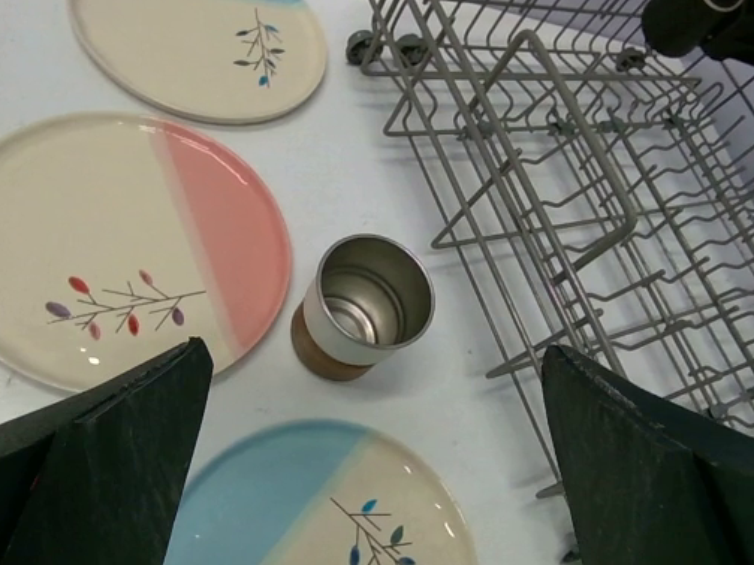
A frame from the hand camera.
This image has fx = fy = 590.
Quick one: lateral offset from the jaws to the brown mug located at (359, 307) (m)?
Should be 0.024 m to the left.
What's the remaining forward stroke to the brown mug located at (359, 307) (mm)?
Roughly 179 mm.
